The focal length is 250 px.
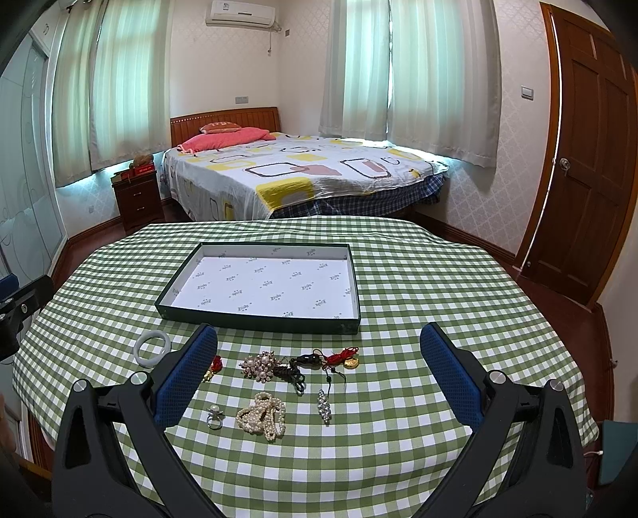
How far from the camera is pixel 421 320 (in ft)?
1.215

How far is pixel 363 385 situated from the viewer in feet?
0.904

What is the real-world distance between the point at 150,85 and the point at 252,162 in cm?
186.6

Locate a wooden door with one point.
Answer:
(590, 159)

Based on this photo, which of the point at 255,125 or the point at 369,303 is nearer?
the point at 369,303

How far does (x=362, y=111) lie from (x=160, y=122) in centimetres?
193.4

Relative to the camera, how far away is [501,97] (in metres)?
1.003

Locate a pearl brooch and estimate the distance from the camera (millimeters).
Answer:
[258,365], 284 millimeters

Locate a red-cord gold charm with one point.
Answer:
(346, 359)

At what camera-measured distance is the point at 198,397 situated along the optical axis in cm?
24.6

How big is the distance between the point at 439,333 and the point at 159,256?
62.1 centimetres

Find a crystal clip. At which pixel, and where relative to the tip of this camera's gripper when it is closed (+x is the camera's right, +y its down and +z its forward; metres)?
(324, 407), offset (0.005, 0.136, 0.116)

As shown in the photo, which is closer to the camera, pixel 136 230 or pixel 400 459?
pixel 400 459

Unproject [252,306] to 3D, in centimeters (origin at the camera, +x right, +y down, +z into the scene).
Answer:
(-11.0, 8.2, 39.2)

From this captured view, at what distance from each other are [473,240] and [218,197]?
67.01 inches

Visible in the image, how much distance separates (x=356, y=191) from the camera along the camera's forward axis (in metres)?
1.021

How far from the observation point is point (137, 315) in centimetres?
35.2

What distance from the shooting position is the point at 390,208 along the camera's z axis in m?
1.267

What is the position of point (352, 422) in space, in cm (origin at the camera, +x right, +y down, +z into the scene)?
(3.8, 18.8, 23.3)

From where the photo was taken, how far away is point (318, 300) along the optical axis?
0.410 metres

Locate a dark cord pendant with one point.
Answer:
(309, 360)

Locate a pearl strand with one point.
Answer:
(262,415)

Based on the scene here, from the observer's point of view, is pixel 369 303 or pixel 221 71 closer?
pixel 369 303
